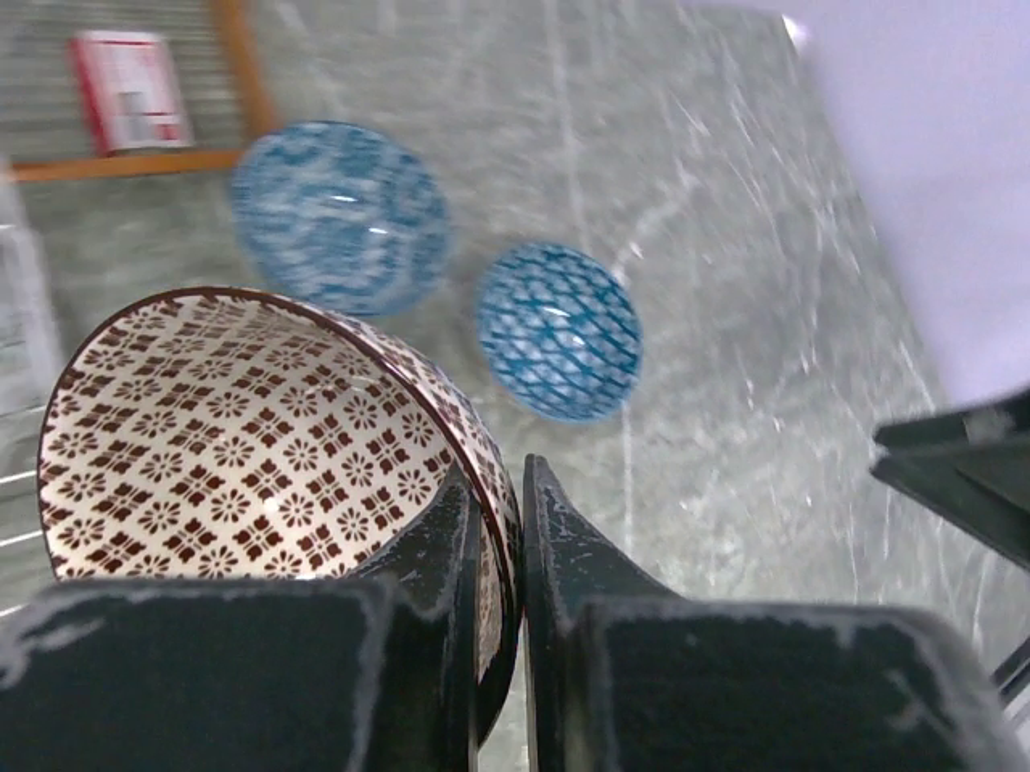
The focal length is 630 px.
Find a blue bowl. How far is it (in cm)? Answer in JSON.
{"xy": [341, 213], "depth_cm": 38.9}
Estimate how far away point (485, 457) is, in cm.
12.8
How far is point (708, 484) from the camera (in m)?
0.477
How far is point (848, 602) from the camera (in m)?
0.533
